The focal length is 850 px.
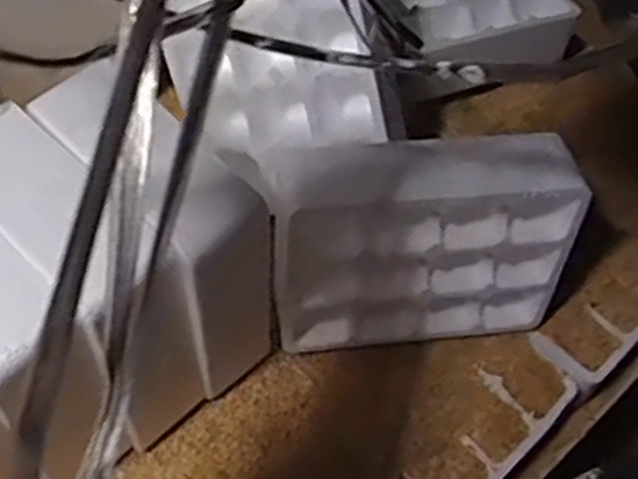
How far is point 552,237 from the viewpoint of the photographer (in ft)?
2.34

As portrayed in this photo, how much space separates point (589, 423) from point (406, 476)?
0.734 feet

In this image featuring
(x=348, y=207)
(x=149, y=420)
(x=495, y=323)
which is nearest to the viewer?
(x=348, y=207)

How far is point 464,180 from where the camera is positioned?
65.5 cm

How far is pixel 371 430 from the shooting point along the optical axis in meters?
0.74

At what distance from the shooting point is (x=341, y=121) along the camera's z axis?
2.524ft

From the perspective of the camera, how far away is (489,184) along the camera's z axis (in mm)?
659

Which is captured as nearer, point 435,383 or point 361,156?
point 361,156

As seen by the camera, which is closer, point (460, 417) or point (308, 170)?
point (308, 170)

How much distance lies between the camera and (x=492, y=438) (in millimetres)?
750

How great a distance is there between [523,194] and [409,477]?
0.847 feet

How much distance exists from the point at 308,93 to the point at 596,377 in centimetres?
37.1

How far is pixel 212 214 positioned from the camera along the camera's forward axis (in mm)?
553

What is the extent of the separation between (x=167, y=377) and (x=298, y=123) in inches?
10.01

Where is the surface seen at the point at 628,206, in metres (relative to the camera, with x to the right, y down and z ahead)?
(0.319, -0.034, 0.877)

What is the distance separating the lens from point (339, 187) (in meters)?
0.64

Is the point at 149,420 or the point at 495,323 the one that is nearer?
the point at 149,420

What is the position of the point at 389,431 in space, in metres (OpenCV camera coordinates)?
(0.062, 0.167, 0.739)

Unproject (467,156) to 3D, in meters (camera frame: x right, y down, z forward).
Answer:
(0.118, -0.066, 0.673)

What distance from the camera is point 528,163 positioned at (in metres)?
0.68

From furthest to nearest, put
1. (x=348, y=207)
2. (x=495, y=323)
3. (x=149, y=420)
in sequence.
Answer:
(x=495, y=323)
(x=149, y=420)
(x=348, y=207)

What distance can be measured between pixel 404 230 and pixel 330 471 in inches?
8.54

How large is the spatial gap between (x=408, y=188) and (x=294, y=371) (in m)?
0.21
